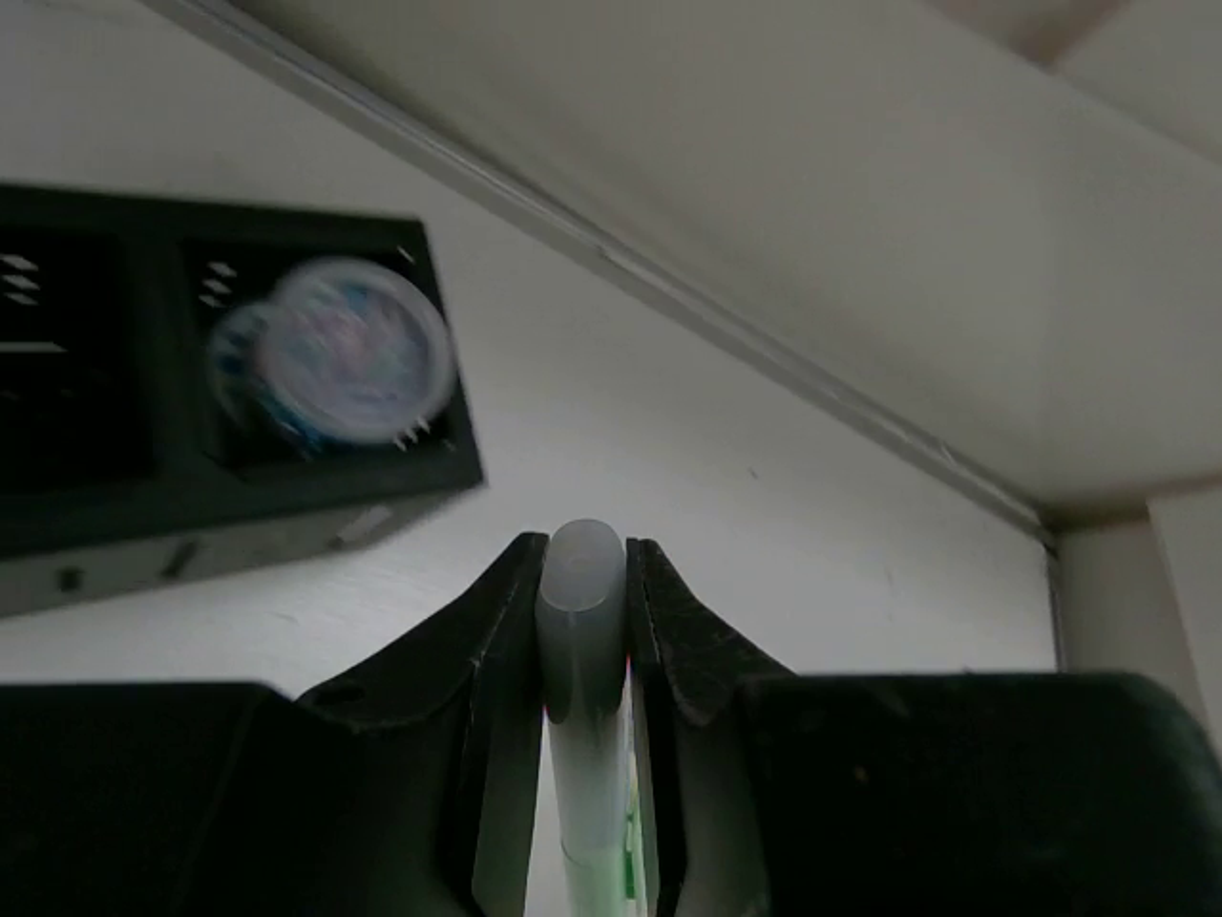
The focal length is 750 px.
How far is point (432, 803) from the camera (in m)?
0.053
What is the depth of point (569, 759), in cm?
13.6
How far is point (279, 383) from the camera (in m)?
0.230
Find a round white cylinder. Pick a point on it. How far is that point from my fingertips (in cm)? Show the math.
Where the fingertips would meet: at (587, 550), depth ≈ 14.9 cm
Round white cylinder: at (348, 348), depth ≈ 24.3 cm
Ahead = object depth − fingertip depth = 24.3 − 14.9 = 9.4 cm
Right of the fingertips ≈ -8.2 cm
Down from the fingertips ≈ -5.6 cm
Total distance = √(ahead² + right² + down²) = √(9.4² + (-8.2)² + (-5.6)²) = 13.7 cm
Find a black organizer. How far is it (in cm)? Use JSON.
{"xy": [115, 497], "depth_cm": 20.1}
